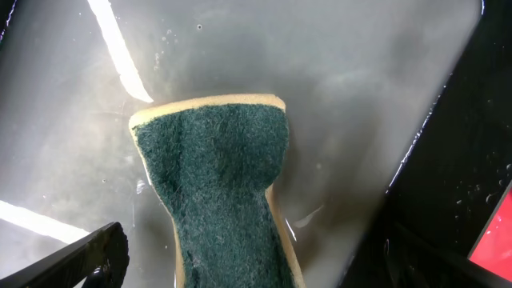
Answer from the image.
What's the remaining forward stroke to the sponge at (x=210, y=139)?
1.2 cm

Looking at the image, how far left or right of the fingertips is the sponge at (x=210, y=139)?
1.5 cm left

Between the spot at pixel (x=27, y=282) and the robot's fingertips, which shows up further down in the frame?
the spot at pixel (x=27, y=282)

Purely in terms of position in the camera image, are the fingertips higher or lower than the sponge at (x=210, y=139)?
lower

